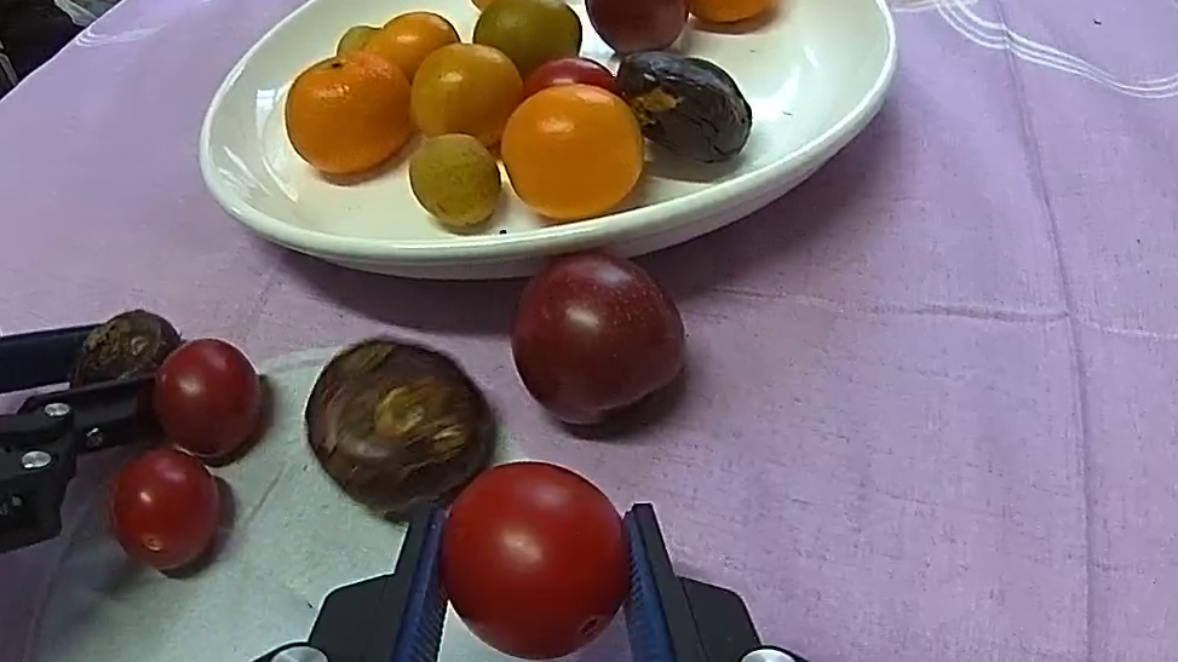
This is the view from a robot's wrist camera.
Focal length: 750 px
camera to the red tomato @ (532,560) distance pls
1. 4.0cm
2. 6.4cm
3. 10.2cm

3.

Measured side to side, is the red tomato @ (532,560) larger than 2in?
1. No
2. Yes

1.

